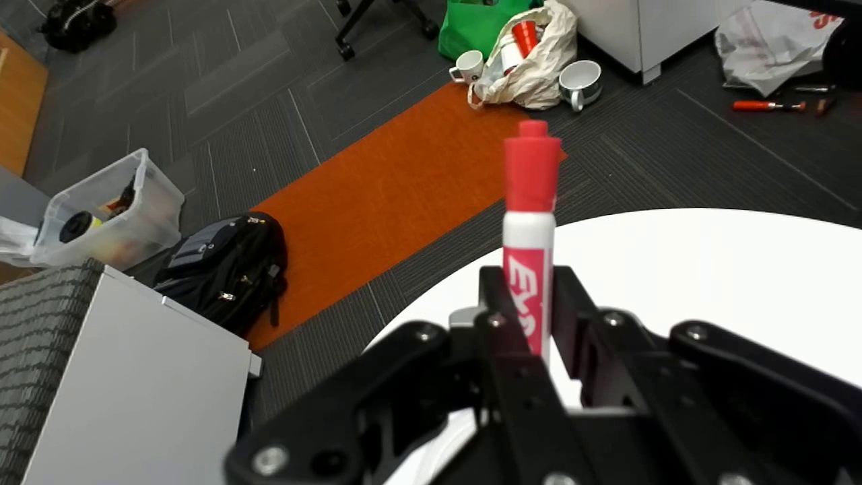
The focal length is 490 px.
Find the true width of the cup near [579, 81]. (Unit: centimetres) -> 11.6 centimetres.
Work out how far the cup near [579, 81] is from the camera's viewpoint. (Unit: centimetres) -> 142.8 centimetres.
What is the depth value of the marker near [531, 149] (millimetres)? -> 150 millimetres.
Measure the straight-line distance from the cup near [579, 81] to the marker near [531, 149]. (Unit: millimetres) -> 1405 millimetres.
